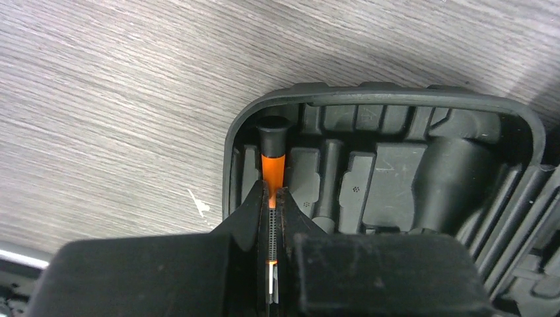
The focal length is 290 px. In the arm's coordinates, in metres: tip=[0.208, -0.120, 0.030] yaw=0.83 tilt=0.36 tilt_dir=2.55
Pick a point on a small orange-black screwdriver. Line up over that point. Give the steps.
Small orange-black screwdriver: pixel (273, 154)
Spot straight below the gripper: (277, 166)
Offset right in the image ≈ 0.000 m
Offset up in the image ≈ 0.026 m
Image right, in the arm's axes = (cos(yaw), sin(yaw)) = (cos(0.83), sin(0.83)) = (0.675, 0.738)
Image up, in the arm's axes = (-sin(yaw), cos(yaw)) = (-0.738, 0.675)
Move = offset right × image right + offset up × image up = 0.000 × (0.675, 0.738) + 0.026 × (-0.738, 0.675) = (-0.019, 0.018) m
New position = tip + move = (0.208, -0.120) + (-0.019, 0.018) = (0.189, -0.102) m
Distance to move = √((-0.019)² + 0.018²) = 0.026 m
Lined up to begin with (within 0.02 m)? 0.026 ≥ 0.02, so no
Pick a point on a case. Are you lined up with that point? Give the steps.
Case: pixel (395, 172)
Spot straight below the gripper: (277, 166)
Offset right in the image ≈ 0.065 m
Offset up in the image ≈ 0.009 m (measured in the arm's xy plane; from this camera angle, the point appears below the landing spot)
Image right, in the arm's axes = (cos(yaw), sin(yaw)) = (cos(0.83), sin(0.83)) = (0.675, 0.738)
Image up, in the arm's axes = (-sin(yaw), cos(yaw)) = (-0.738, 0.675)
Move = offset right × image right + offset up × image up = 0.065 × (0.675, 0.738) + 0.009 × (-0.738, 0.675) = (0.037, 0.054) m
New position = tip + move = (0.208, -0.120) + (0.037, 0.054) = (0.245, -0.066) m
Distance to move = √(0.037² + 0.054²) = 0.065 m
Lined up (within 0.02 m)? 0.065 ≥ 0.02, so no
